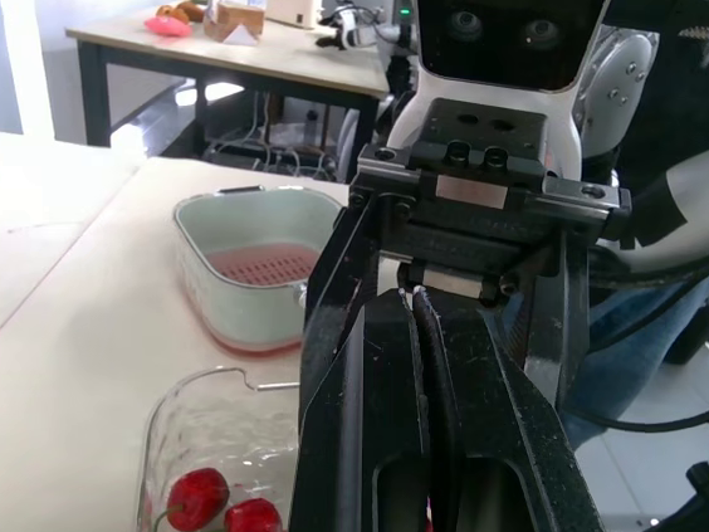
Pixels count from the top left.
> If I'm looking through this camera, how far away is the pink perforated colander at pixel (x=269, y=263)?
From where the picture was taken, the pink perforated colander at pixel (x=269, y=263) is about 18.2 in away.
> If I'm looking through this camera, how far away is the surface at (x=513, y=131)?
From where the picture was taken, the surface at (x=513, y=131) is about 5.2 in away.
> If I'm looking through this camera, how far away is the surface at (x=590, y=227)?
From where the picture was taken, the surface at (x=590, y=227) is about 4.9 in away.
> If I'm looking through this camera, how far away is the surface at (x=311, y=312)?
From where the picture was taken, the surface at (x=311, y=312) is about 4.3 in away.
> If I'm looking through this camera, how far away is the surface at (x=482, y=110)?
From where the picture was taken, the surface at (x=482, y=110) is about 5.4 in away.
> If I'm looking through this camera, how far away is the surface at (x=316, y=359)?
From where the picture was taken, the surface at (x=316, y=359) is about 4.1 in away.
